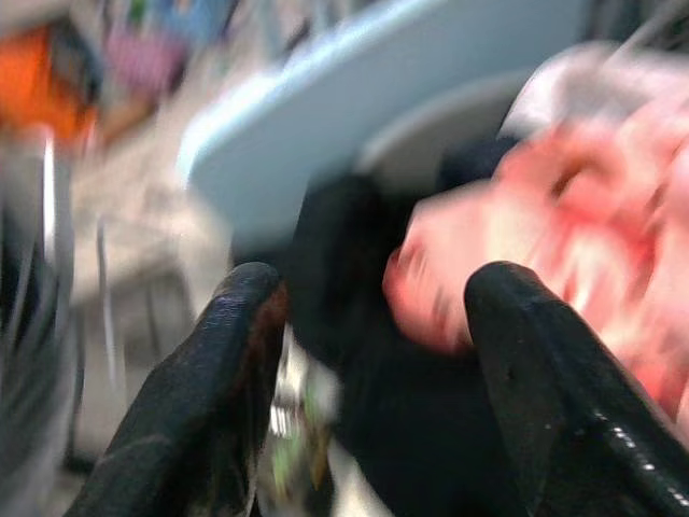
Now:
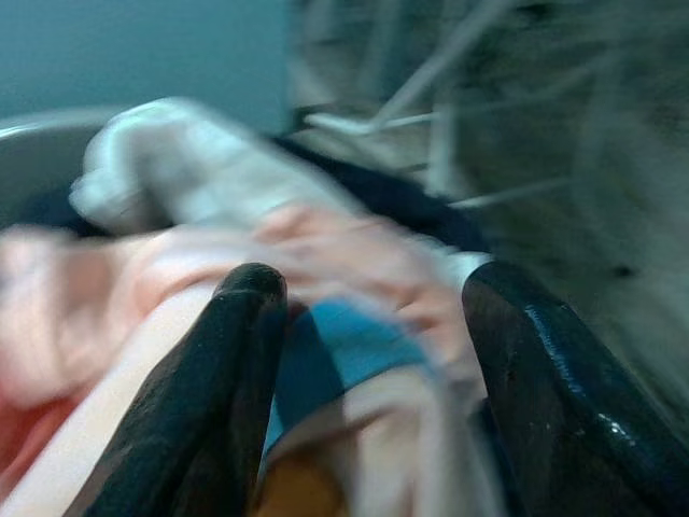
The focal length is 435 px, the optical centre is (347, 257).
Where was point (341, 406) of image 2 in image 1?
out of view
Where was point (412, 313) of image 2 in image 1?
out of view
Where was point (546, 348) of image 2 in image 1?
on the gripper
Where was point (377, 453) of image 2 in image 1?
out of view
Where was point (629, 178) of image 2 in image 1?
out of view
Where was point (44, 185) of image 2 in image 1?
[438, 144]
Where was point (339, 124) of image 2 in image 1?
hidden
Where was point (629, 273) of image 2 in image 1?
out of view
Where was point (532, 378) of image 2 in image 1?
on the gripper
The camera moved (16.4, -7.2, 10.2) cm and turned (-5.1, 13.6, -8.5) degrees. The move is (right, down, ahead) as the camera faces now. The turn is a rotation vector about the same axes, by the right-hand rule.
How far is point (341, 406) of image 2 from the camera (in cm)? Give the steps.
Same point in image 1: out of view, so can't triangulate
Depth by eye: about 9.6 cm
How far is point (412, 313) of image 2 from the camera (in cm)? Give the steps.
Same point in image 1: out of view, so can't triangulate
Depth by eye: about 13.2 cm
